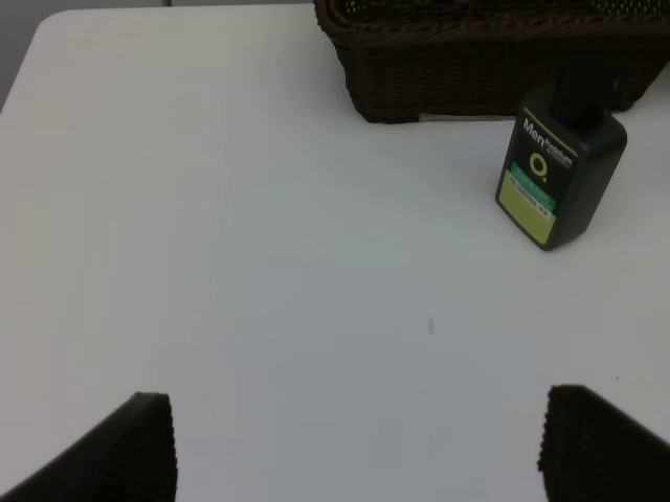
Up or down in the image to point at the dark basket located at (492, 63)?
A. down
B. up
Answer:
B.
Left or right of the claw is the dark green bottle located at (560, 168)?
A. right
B. left
Answer:
A.
how far left-right is the dark basket located at (492, 63) relative to the hand
A. right 4.3 inches
B. left 4.3 inches
Answer:
A.
